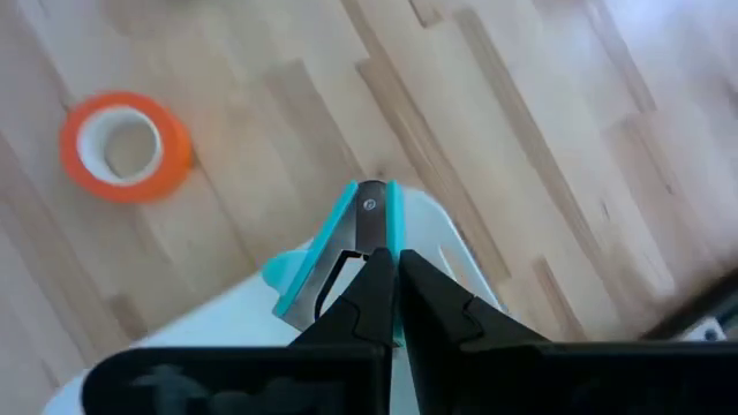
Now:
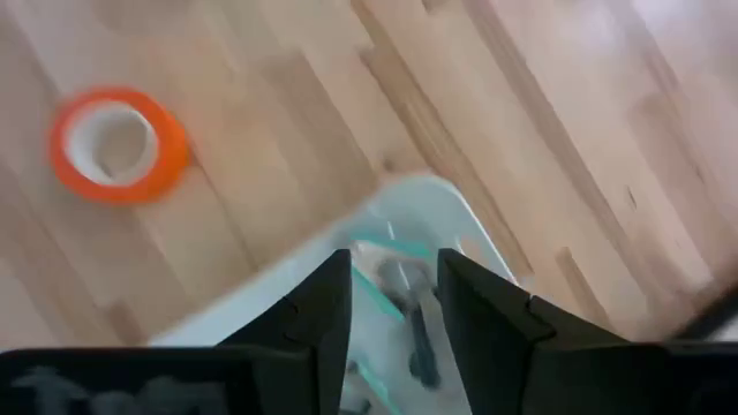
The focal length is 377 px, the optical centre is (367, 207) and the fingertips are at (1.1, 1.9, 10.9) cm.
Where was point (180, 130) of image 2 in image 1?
[184, 133]
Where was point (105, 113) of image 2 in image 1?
[115, 117]
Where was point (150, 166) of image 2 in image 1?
[155, 167]
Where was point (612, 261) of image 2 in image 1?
[585, 269]
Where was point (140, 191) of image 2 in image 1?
[145, 191]
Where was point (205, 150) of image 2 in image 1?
[207, 152]
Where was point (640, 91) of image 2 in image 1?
[619, 111]
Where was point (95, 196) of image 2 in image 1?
[103, 195]
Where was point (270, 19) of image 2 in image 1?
[273, 31]
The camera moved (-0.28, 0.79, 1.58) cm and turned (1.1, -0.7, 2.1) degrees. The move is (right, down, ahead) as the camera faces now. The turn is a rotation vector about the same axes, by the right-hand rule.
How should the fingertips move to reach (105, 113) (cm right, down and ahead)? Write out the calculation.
Same point in image 1: (115, 117)
Lens distortion: small
With the camera's turn undone = (115, 117) rotated by (-1.1, 0.7, -2.1) degrees = (120, 134)
Disparity in y = 134 − 113 = 21 px
Pixels from centre = 134 − 207 = -73 px
Depth = (focal length × move down − pixels from centre × move ahead) / disparity = (377 × 0.79 − (-73) × 1.58) / 21 = (297.83 − (-115.34)) / 21 = 413.17 / 21 = 19.7 cm
Right of the camera ≈ -13.9 cm
Down from the camera ≈ -4.9 cm
From the fingertips = (right, down, depth) − fingertips = (-13.9, -4.9, 19.7) − (1.1, 1.9, 10.9) = (-15.0, -6.8, 8.8) cm
Between the fingers? no
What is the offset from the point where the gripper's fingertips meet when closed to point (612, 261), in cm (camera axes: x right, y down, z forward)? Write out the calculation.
Same point in image 1: (585, 269)
Lens distortion: small
With the camera's turn undone = (585, 269) rotated by (-1.1, 0.7, -2.1) degrees = (594, 269)
Disparity in x = 594 − 612 = -18 px
Pixels from centre = 594 − 367 = 227 px
Depth = (focal length × move right − pixels from centre × move ahead) / disparity = (377 × (-0.28) − 227 × 1.58) / (-18) = (-105.56 − 358.66) / (-18) = -464.22 / (-18) = 25.8 cm
Right of the camera ≈ 17.0 cm
Down from the camera ≈ 3.7 cm
From the fingertips = (right, down, depth) − fingertips = (17.0, 3.7, 25.8) − (1.1, 1.9, 10.9) = (15.9, 1.8, 14.9) cm
Between the fingers? no
